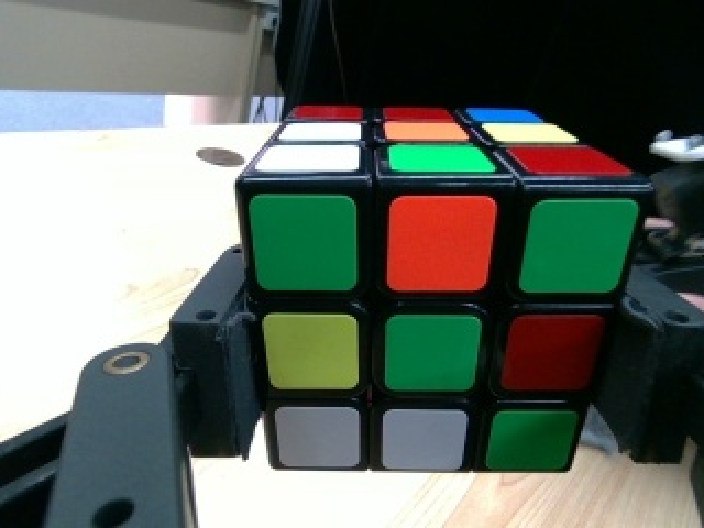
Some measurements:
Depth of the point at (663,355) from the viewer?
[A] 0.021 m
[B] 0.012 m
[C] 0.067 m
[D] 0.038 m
C
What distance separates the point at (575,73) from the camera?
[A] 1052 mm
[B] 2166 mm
A
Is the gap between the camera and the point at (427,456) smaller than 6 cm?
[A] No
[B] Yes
A
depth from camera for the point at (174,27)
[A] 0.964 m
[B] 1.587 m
B
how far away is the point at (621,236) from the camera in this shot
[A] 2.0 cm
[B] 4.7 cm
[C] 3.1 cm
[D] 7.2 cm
D
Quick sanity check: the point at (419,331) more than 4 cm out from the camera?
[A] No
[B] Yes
B
